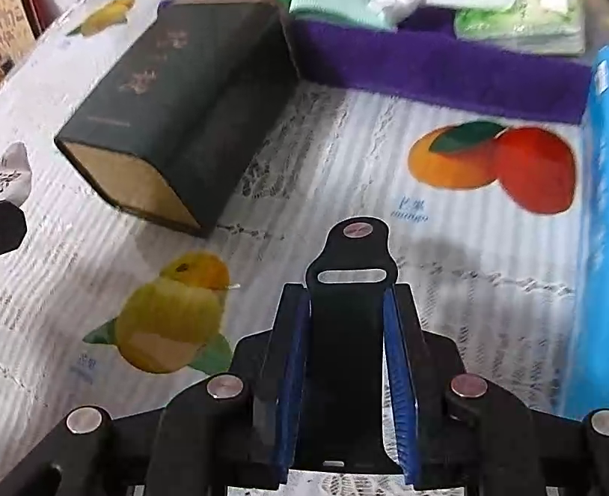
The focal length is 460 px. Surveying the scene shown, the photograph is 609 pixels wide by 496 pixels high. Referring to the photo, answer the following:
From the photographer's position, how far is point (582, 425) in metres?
0.068

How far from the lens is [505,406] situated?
0.235ft

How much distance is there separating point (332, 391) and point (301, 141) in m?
0.156

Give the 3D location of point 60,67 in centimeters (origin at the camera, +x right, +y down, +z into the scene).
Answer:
(-23.2, -15.7, 36.2)

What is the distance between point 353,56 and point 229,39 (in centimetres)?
7.0

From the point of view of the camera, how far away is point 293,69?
24.7 centimetres

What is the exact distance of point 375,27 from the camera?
24.4 cm

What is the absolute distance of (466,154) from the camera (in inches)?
8.28

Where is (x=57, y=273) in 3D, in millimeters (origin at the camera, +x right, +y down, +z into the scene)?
(-140, 18, 236)

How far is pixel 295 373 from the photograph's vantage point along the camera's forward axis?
3.61 inches

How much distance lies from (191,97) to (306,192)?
0.072 m

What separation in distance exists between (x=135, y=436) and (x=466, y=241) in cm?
15.7

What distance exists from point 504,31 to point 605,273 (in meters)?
0.157

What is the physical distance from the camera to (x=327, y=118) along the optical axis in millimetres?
243

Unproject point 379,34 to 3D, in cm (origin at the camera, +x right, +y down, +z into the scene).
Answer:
(3.7, -10.8, 21.5)

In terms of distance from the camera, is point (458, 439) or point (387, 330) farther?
point (387, 330)

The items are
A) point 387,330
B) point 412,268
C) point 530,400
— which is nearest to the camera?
point 387,330

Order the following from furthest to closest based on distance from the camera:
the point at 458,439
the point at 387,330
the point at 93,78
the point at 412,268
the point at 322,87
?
the point at 93,78 → the point at 322,87 → the point at 412,268 → the point at 387,330 → the point at 458,439

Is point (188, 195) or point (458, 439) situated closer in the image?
point (458, 439)

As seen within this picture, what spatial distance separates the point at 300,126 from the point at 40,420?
208mm

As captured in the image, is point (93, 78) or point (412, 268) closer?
point (412, 268)

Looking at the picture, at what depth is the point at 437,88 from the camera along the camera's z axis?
220mm

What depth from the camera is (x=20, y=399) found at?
0.652ft
